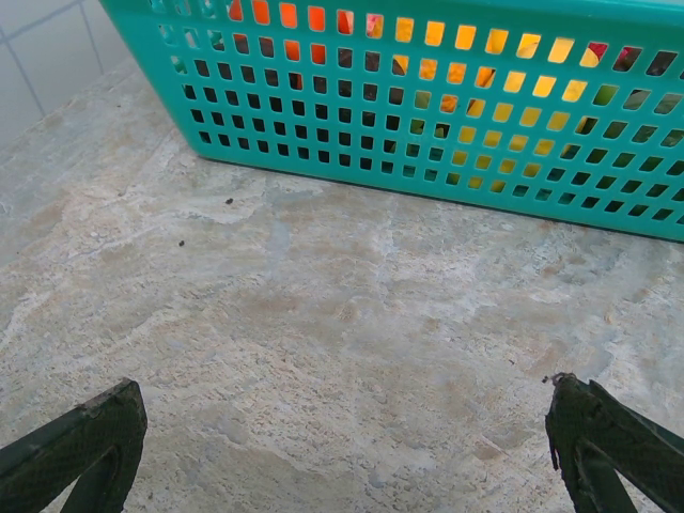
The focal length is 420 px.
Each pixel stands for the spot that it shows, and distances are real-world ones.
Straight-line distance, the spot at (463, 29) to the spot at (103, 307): 16.7 cm.
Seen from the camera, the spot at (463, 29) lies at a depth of 13.6 cm.
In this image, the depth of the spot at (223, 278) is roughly 17.9 cm.
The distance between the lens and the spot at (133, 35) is 17.2 cm.
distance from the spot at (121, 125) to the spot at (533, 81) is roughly 23.8 cm
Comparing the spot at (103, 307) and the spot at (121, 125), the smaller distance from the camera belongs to the spot at (103, 307).
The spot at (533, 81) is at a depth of 14.8 cm.
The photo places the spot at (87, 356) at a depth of 15.1 cm.
